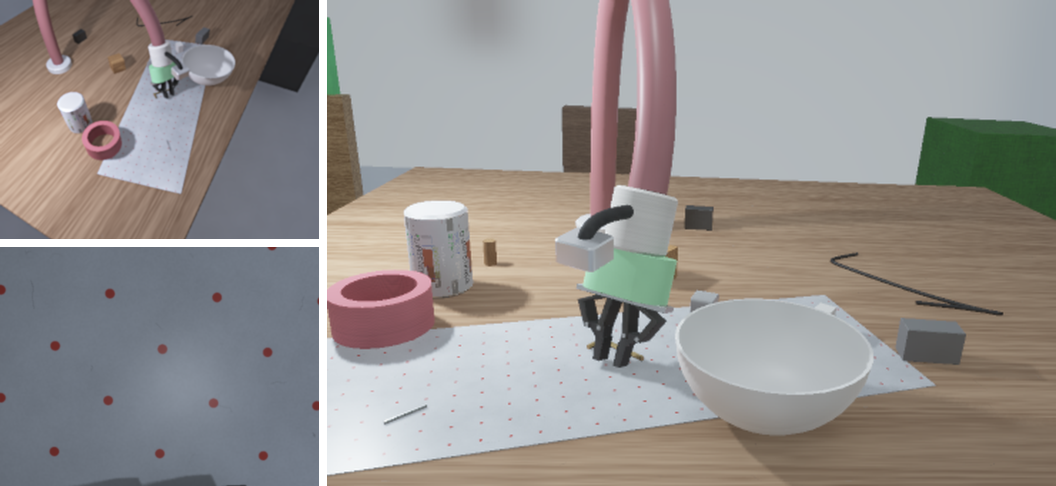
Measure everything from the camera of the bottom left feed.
1. Between the spot at pixel 152,455 and the spot at pixel 222,339, how far is it?
(A) 10 centimetres (B) 3 centimetres (C) 4 centimetres (D) 7 centimetres
C
2. Range to the spot at pixel 222,339?
(A) 36 centimetres (B) 13 centimetres (C) 8 centimetres (D) 22 centimetres
B
3. how far is the spot at pixel 93,332 from the spot at pixel 288,436 in real life
(A) 12 centimetres (B) 7 centimetres
B
